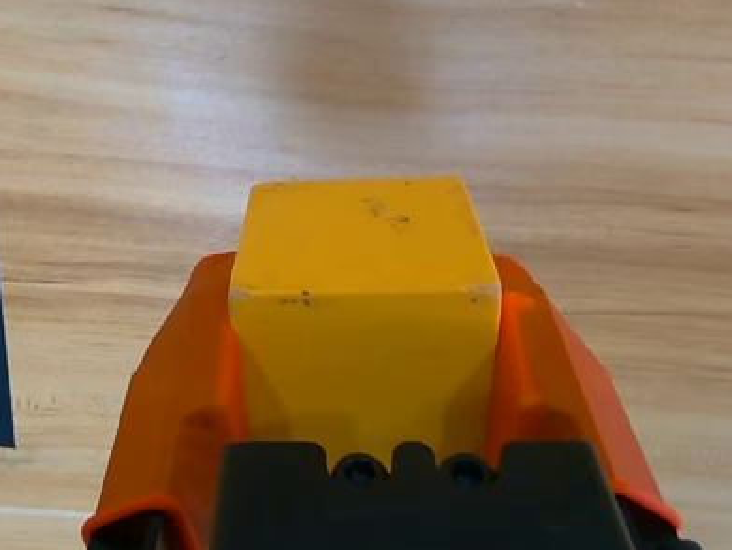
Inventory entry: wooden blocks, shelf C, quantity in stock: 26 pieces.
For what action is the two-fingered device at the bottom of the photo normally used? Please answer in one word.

Grasping

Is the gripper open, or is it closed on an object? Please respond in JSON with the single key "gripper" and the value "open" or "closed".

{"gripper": "closed"}

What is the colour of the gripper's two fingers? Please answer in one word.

Orange

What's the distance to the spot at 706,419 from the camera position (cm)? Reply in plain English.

The spot at 706,419 has a depth from the camera of 26.8 cm.

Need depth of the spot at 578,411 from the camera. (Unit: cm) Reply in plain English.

The range from the camera to the spot at 578,411 is 10.0 cm.

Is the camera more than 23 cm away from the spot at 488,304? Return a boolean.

false

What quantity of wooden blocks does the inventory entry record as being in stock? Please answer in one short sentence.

The entry records 26 pieces in stock.

